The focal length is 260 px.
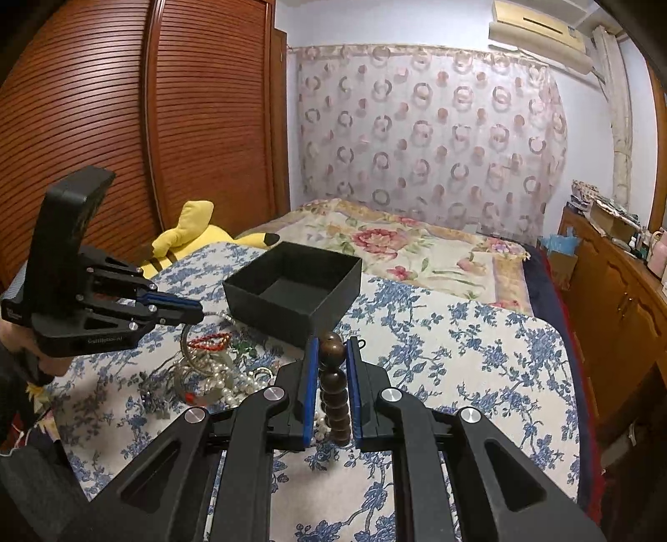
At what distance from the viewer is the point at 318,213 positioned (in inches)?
54.88

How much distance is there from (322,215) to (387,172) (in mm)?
961

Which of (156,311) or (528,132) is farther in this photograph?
(528,132)

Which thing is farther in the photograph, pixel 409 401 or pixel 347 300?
pixel 347 300

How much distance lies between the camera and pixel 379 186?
6.793 ft

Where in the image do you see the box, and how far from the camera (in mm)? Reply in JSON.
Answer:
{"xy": [292, 292], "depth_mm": 368}

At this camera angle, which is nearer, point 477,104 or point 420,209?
point 477,104

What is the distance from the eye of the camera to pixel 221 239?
76.5 centimetres

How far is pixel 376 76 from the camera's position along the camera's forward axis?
1.572 metres

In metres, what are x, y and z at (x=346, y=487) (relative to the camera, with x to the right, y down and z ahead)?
(0.011, 0.158, 0.151)

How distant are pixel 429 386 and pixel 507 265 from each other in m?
1.056

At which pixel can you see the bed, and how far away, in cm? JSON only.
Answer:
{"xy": [396, 246], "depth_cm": 114.3}

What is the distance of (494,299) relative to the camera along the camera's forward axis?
0.788 m

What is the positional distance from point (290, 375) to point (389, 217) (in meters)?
1.453

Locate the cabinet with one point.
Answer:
(617, 292)

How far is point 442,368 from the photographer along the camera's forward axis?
0.245 metres

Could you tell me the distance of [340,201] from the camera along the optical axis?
1531 mm

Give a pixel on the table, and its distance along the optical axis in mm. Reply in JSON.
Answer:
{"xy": [480, 355], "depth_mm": 255}

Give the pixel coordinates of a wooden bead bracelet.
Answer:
[334,392]

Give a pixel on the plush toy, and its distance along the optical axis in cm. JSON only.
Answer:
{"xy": [188, 246], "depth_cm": 69.9}

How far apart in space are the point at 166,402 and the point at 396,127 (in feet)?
7.128

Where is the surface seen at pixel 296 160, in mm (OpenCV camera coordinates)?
(-340, -1149, 2234)

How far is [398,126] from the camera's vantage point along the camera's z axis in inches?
68.64
